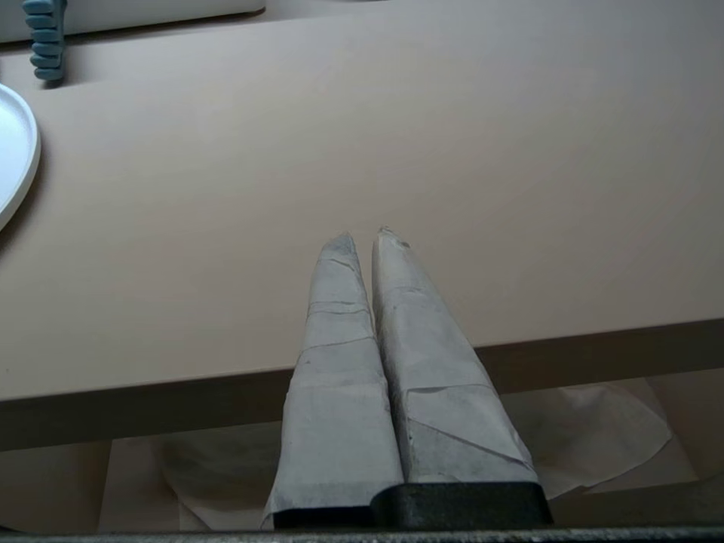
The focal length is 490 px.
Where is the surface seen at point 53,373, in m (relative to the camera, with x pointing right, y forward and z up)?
(-0.138, 0.208, -0.046)

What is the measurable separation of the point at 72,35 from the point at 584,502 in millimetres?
739

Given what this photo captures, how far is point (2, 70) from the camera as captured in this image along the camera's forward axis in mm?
364

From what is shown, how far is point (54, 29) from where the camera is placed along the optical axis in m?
0.333

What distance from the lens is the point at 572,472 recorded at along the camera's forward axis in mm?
617

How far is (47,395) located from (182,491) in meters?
0.466

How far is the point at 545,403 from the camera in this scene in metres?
0.639

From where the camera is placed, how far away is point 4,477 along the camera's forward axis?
17.28 inches

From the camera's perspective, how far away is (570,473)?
2.022ft

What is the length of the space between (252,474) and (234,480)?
24 millimetres

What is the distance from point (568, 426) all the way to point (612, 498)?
0.321 feet

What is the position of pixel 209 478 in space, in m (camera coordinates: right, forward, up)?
(-0.192, 0.595, -0.260)

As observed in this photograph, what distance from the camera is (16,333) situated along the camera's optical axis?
0.708 ft

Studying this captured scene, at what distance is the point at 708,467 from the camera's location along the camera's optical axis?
23.66 inches

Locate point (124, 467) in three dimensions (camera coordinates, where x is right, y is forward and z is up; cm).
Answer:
(-32.0, 63.0, -26.3)

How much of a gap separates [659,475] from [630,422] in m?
0.067

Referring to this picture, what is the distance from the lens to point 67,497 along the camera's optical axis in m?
0.538
